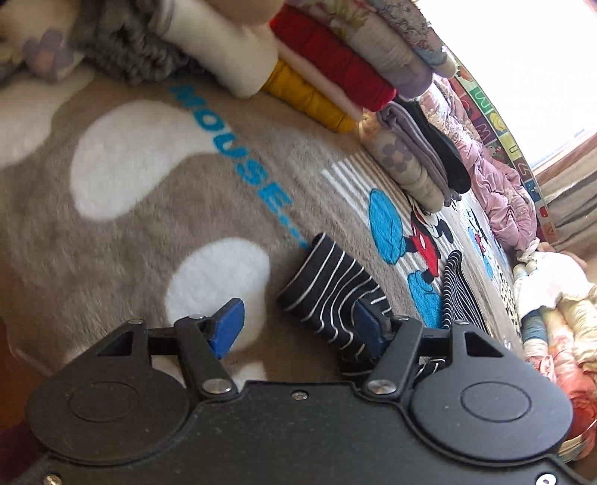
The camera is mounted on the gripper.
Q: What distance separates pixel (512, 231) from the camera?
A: roughly 1.196 metres
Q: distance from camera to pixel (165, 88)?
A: roughly 0.202 metres
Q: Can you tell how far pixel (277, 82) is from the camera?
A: roughly 0.296 metres
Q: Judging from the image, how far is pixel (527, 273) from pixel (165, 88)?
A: roughly 1.634 metres
